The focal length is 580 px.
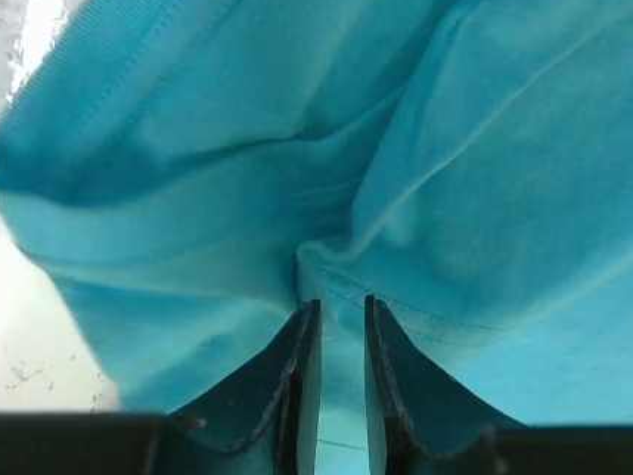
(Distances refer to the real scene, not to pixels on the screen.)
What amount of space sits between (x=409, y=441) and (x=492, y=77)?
3.61 inches

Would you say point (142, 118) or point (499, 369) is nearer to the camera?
point (142, 118)

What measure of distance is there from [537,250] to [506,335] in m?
0.026

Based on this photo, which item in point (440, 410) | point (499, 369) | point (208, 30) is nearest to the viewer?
point (440, 410)

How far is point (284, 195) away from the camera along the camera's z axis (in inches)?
5.91

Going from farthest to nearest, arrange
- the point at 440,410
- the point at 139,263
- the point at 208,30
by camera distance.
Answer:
the point at 139,263
the point at 208,30
the point at 440,410

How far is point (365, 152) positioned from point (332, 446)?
12.1cm

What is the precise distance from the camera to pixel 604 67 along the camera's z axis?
5.47 inches

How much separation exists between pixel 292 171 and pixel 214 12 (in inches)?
1.68

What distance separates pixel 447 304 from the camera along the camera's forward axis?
0.156 m

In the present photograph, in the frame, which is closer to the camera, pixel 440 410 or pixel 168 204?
pixel 440 410

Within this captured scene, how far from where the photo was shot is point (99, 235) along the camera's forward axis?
0.141 m

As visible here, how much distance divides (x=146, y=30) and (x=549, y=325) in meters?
0.163

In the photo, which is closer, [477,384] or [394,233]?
[394,233]

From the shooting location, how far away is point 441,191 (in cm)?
14.9

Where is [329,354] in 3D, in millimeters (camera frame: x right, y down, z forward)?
(4, 37, 181)

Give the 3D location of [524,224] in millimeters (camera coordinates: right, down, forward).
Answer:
(55, -3, 151)

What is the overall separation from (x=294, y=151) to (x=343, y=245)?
28mm

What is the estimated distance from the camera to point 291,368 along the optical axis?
0.324 feet

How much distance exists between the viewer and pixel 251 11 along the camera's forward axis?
123 millimetres

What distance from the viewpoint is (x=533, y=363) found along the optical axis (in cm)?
21.7

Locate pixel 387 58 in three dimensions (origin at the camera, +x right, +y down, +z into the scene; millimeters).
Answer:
(17, -42, 136)

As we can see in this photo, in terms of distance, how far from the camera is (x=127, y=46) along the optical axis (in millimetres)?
123
